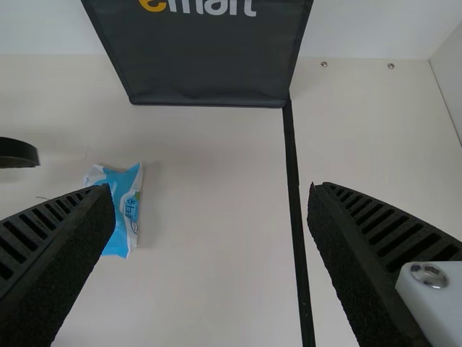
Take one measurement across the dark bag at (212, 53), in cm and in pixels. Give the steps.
True span ≈ 29.3 cm
Endpoints: (107, 53), (297, 53)
Span in pixels = 297 - 107 = 190 px
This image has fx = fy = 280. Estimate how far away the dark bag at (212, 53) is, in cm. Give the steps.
Distance = focal length * true span / span in pixels = 280 * 29.3 / 190 = 43.2 cm
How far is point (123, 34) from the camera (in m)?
0.404
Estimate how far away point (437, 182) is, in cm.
48.7
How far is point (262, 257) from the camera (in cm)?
42.5
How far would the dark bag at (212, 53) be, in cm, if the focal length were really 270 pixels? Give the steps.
Distance = focal length * true span / span in pixels = 270 * 29.3 / 190 = 41.6 cm
